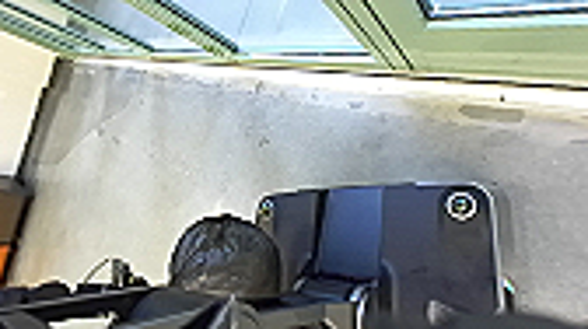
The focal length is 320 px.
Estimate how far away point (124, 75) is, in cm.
239.9
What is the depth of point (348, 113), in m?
1.153
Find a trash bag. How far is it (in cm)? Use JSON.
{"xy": [225, 257], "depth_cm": 62.9}
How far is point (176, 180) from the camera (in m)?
1.740
